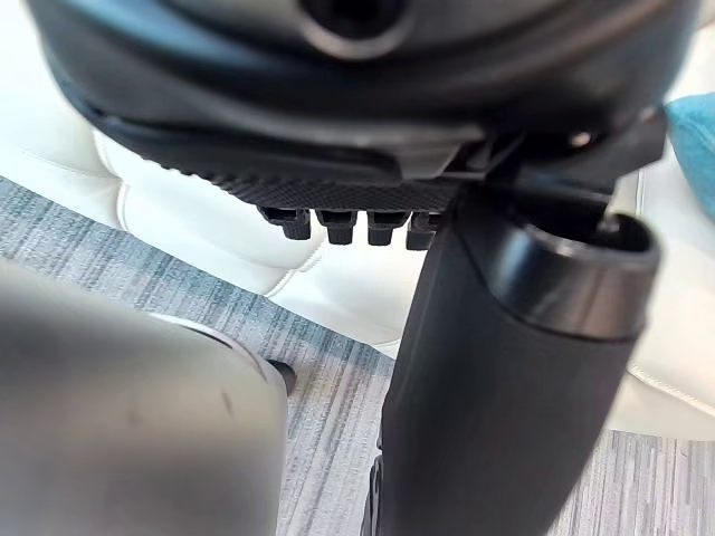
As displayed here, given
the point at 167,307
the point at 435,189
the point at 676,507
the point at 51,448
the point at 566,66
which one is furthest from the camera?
the point at 676,507

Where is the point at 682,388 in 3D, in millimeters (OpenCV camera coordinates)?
(339, 111, 356)

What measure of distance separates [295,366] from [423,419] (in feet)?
1.89

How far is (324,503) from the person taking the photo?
1.937 feet

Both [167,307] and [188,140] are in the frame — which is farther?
[167,307]

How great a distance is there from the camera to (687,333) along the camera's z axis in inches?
14.05

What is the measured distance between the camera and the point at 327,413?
617 mm

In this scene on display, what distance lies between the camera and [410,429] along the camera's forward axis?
2.61 inches

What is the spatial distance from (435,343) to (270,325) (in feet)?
1.88

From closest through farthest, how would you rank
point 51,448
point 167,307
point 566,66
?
point 566,66 < point 51,448 < point 167,307

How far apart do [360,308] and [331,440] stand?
353mm

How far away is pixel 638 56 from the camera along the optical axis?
3.6 centimetres

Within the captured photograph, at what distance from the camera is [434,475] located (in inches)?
2.50

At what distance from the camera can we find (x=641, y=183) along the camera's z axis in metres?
0.45

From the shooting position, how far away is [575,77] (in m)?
0.04

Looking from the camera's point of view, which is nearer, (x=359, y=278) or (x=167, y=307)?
(x=359, y=278)

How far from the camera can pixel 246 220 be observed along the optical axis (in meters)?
0.31

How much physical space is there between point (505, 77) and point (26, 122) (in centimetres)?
40.3

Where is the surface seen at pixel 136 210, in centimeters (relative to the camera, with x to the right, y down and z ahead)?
(-25.4, -8.2, 35.9)

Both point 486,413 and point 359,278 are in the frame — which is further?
point 359,278

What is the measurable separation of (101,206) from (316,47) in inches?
19.14

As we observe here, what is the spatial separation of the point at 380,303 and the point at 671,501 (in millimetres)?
1483

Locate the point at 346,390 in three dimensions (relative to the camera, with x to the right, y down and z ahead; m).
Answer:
(-0.047, 0.202, 0.641)
